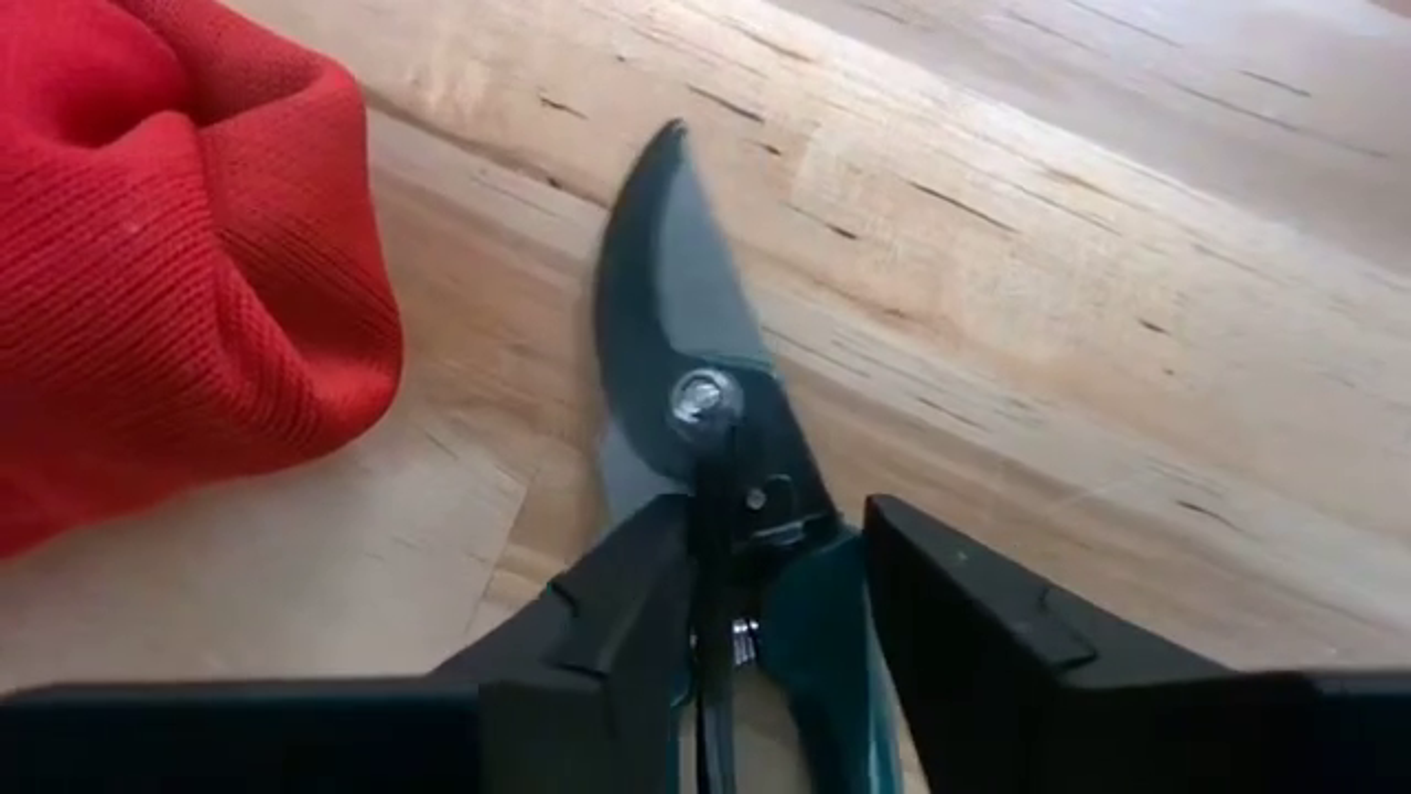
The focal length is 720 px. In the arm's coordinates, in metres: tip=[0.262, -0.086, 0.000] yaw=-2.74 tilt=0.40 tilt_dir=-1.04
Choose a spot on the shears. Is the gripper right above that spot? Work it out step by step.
Shears: pixel (706, 477)
Going straight down, the gripper lands at: (790, 519)
Offset right in the image ≈ -0.013 m
Offset up in the image ≈ 0.007 m
Image right, in the arm's axes = (cos(yaw), sin(yaw)) = (cos(-2.74), sin(-2.74)) = (-0.920, -0.391)
Image up, in the arm's axes = (-sin(yaw), cos(yaw)) = (0.391, -0.920)
Move = offset right * image right + offset up * image up = -0.013 * (-0.920, -0.391) + 0.007 * (0.391, -0.920) = (0.015, -0.001) m
Target = tip + move = (0.262, -0.086) + (0.015, -0.001) = (0.277, -0.087) m
Distance to move = sqrt(0.015^2 + (-0.001)^2) = 0.015 m
Lined up (within 0.02 m)? 0.015 < 0.02, so yes
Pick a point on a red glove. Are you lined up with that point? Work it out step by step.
Red glove: pixel (153, 243)
Going straight down, the gripper lands at: (790, 519)
Offset right in the image ≈ -0.065 m
Offset up in the image ≈ 0.033 m
Image right, in the arm's axes = (cos(yaw), sin(yaw)) = (cos(-2.74), sin(-2.74)) = (-0.920, -0.391)
Image up, in the arm's axes = (-sin(yaw), cos(yaw)) = (0.391, -0.920)
Move = offset right * image right + offset up * image up = -0.065 * (-0.920, -0.391) + 0.033 * (0.391, -0.920) = (0.073, -0.005) m
Target = tip + move = (0.262, -0.086) + (0.073, -0.005) = (0.335, -0.091) m
Distance to move = sqrt(0.073^2 + (-0.005)^2) = 0.073 m
Lined up (within 0.02 m)? 0.073 >= 0.02, so no
